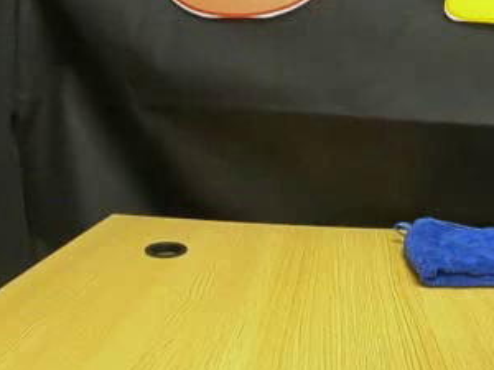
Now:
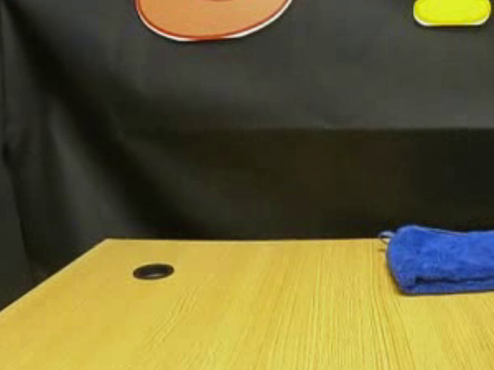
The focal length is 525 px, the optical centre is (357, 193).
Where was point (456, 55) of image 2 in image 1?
[483, 52]
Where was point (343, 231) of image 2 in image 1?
[358, 219]
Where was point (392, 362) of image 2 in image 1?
[419, 353]
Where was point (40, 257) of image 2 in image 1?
[41, 229]
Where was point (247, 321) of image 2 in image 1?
[267, 305]
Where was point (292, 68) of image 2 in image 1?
[317, 52]
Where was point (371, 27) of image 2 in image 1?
[400, 17]
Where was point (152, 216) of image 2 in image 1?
[161, 192]
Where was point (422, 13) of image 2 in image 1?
[452, 8]
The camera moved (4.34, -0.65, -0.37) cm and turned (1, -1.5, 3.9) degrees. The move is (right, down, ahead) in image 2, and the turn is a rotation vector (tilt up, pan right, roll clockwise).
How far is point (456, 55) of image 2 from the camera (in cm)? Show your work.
In image 1: (483, 52)
Lens distortion: too large to triangulate
Depth by eye ≈ 72.8 cm
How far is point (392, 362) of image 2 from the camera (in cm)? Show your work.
In image 1: (419, 353)
Lens distortion: too large to triangulate
Depth by eye ≈ 41.9 cm
